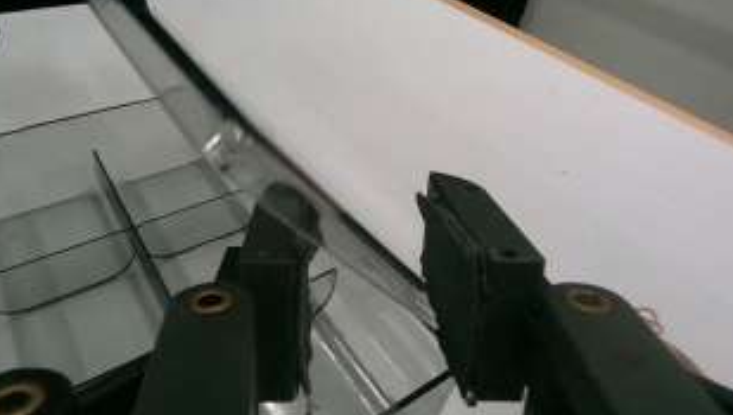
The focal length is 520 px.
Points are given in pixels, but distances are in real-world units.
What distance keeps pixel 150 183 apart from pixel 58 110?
0.096 m

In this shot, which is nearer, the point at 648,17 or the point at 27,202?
the point at 27,202

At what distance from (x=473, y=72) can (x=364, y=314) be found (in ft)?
0.811

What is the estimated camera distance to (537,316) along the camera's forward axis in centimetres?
7.5

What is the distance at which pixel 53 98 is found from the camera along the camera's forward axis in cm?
30.2

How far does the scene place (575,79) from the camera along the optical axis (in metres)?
0.410

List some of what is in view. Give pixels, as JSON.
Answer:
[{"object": "lid", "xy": [176, 84]}]

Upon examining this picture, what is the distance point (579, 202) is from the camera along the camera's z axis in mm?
294

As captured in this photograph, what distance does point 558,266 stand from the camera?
253 mm

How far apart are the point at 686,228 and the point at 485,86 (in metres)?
0.160

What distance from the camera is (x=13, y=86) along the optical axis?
307mm

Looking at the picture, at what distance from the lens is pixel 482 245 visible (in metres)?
0.080

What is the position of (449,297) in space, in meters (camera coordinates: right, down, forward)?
(0.014, 0.015, 0.090)

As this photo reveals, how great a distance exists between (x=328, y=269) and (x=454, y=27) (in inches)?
12.15

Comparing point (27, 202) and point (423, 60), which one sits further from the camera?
point (423, 60)

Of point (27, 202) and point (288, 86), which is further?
point (288, 86)

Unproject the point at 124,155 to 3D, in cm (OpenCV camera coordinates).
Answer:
(-11.9, -2.6, 24.4)

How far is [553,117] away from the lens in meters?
0.360
